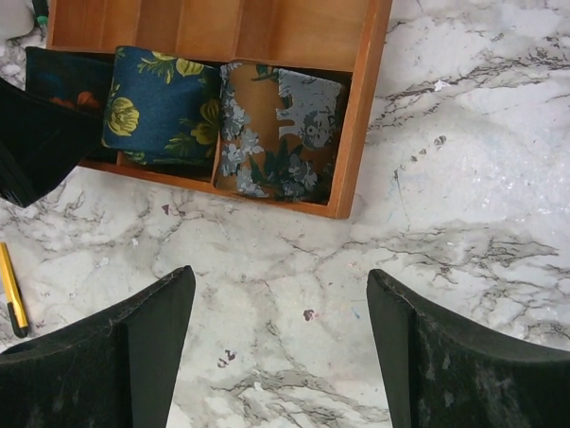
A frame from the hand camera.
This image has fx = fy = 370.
Which of the wooden tray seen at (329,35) and the yellow marker sits nearer to my fingertips? Answer in a sentence.
The wooden tray, it's closer.
